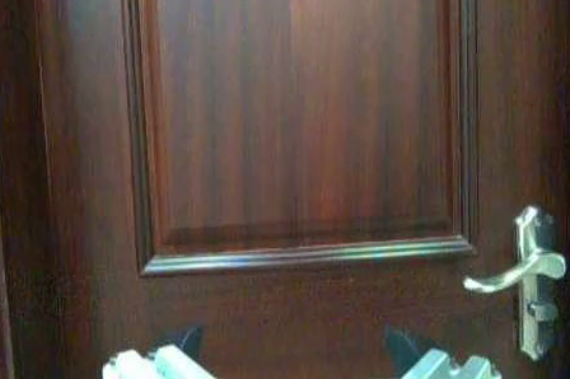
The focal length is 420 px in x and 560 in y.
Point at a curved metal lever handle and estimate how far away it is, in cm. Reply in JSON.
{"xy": [543, 262], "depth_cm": 47.7}
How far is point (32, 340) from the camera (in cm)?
50.0
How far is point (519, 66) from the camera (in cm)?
51.2
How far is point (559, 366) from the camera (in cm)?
52.2
